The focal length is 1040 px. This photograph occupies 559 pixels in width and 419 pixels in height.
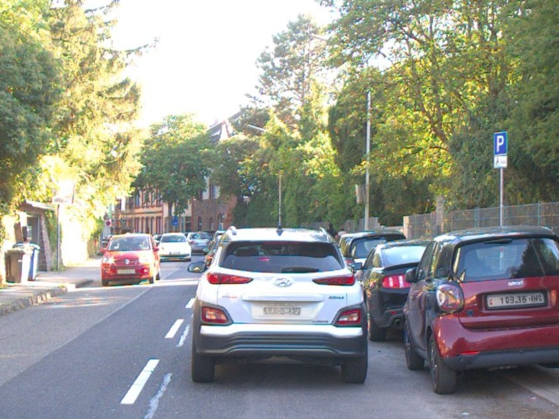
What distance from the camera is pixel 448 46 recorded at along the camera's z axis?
28.4m

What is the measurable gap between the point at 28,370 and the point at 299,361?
315 cm

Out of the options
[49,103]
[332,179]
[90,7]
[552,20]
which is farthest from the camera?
[332,179]

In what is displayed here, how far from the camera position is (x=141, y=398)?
31.2 ft

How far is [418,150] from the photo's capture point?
1280 inches

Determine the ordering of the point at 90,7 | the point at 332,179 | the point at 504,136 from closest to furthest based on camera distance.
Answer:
1. the point at 504,136
2. the point at 90,7
3. the point at 332,179

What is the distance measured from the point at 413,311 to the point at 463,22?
61.3ft

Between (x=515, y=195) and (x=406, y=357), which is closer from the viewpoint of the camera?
(x=406, y=357)

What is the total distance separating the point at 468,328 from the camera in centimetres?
1012

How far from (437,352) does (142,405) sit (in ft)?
10.2

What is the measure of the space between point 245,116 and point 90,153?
29431mm

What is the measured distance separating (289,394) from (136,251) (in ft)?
74.3

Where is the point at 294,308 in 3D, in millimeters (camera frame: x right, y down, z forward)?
(141, 897, 9926)

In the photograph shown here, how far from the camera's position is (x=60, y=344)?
564 inches

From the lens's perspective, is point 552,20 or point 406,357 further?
point 552,20

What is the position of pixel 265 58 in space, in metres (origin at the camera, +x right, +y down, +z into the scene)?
(-1.06, -10.59, 77.05)

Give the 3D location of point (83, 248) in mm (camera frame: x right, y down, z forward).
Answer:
(-10169, 1897, 53708)

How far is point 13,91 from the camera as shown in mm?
26151

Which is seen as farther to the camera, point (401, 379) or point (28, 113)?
point (28, 113)

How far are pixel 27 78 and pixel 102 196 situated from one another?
94.4ft

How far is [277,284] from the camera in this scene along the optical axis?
9.97 metres

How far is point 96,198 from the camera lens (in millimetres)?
50966

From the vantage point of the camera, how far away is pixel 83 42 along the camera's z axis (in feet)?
171
